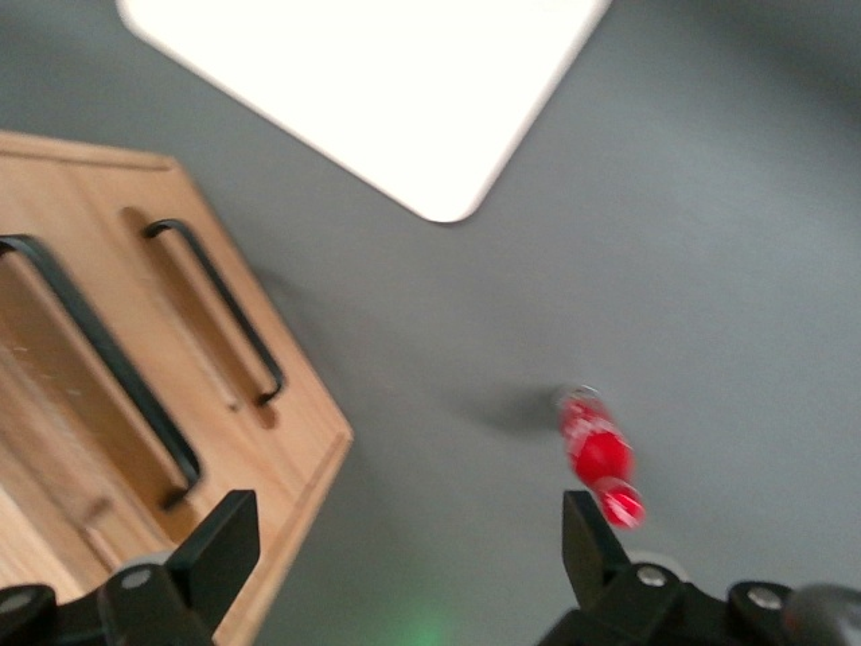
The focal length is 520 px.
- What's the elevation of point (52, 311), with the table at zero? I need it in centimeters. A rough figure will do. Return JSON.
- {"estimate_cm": 27}
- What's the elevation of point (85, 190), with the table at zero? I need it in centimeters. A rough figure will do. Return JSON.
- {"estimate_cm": 16}
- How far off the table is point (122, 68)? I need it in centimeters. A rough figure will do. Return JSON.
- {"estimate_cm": 0}
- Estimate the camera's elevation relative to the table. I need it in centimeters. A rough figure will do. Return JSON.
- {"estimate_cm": 52}
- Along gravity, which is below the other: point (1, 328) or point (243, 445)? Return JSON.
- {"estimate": "point (243, 445)"}
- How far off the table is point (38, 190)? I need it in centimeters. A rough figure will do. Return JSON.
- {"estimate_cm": 20}
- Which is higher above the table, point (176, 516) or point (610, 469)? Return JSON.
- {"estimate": "point (176, 516)"}
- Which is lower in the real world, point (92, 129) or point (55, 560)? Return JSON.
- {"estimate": "point (92, 129)"}
